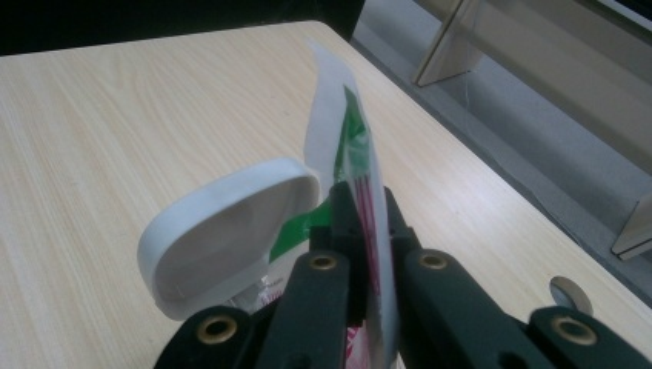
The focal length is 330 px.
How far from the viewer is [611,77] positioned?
1146 mm

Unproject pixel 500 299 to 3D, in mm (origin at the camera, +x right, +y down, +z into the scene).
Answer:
(176, 114, 333)

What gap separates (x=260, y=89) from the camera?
16.59 inches

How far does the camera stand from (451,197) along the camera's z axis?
40.2cm

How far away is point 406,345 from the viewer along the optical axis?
0.228 feet

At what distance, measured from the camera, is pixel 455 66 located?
1750 millimetres

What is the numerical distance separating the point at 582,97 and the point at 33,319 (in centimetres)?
159.7

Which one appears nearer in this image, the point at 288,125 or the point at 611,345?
the point at 611,345

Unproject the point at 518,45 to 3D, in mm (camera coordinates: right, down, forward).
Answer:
(784, -567, 1335)

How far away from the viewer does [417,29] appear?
2.06 meters

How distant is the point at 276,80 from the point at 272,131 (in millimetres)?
94

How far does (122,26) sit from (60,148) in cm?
49.6

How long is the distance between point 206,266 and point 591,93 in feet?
5.02

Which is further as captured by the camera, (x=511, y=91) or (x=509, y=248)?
(x=511, y=91)

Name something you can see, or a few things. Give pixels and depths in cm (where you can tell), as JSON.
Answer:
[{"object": "thin white packet", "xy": [339, 131]}, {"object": "open lid", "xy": [229, 231], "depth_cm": 12.4}]

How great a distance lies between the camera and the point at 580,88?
4.047ft

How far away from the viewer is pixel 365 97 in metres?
0.47

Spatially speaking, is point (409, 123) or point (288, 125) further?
point (409, 123)
